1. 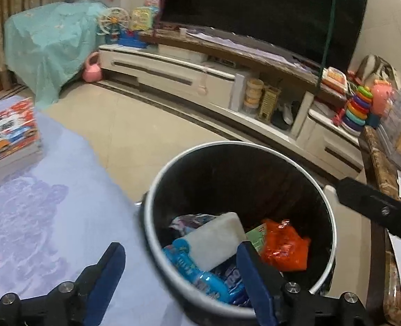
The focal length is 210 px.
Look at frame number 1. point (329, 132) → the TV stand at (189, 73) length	0.807 m
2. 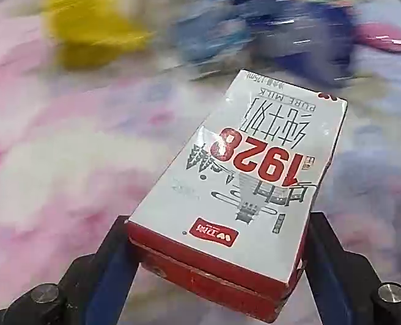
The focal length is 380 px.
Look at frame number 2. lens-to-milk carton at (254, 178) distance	0.113 m
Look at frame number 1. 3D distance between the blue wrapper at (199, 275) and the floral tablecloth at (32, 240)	0.186 m
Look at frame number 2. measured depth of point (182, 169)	0.116 m
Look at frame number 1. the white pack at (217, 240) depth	0.243 m
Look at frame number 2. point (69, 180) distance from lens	0.186 m
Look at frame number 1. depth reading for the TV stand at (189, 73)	1.165 m
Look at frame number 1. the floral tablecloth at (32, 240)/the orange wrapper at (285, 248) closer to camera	the floral tablecloth
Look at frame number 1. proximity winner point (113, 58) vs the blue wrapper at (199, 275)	the blue wrapper at (199, 275)
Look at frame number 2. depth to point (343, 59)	0.232 m
